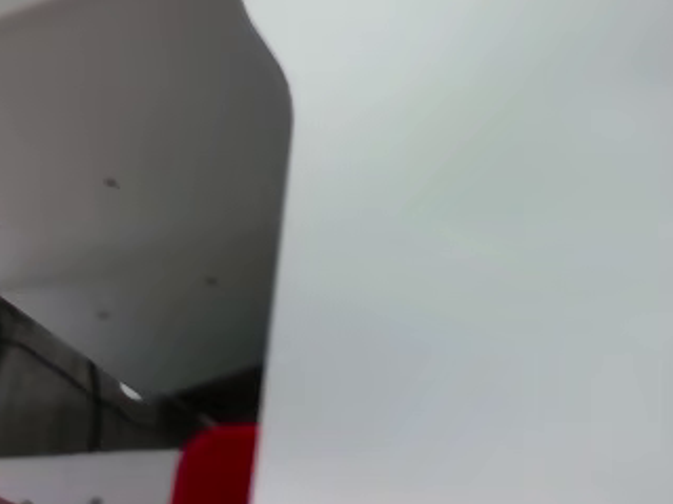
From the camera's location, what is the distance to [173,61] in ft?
2.536

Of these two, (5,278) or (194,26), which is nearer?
(194,26)

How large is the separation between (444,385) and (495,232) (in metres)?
0.042

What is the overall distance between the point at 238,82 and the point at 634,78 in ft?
1.625

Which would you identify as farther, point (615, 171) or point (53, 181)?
point (53, 181)

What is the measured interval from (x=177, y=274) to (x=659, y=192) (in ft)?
2.404

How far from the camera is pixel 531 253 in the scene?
1.030ft

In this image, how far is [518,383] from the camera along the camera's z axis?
0.987ft

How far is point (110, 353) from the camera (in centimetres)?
113.1

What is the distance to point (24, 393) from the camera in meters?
1.394

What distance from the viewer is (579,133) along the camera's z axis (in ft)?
1.061

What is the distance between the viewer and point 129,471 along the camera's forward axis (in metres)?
0.893

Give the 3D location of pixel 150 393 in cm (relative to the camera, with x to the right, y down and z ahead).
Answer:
(-17.2, 13.2, 120.5)

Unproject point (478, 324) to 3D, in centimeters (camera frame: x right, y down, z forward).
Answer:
(3.5, 1.8, 31.1)

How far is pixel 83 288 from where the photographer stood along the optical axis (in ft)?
3.349

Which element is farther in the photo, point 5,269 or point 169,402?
point 169,402

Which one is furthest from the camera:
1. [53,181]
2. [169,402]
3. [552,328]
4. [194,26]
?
[169,402]

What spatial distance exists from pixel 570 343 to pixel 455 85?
85 millimetres

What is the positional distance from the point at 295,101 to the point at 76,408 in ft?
3.432

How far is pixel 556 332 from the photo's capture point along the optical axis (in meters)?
0.303

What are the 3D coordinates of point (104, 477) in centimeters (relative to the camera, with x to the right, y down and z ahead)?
(-16.0, 15.5, 90.0)

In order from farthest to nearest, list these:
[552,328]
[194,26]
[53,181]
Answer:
[53,181] → [194,26] → [552,328]
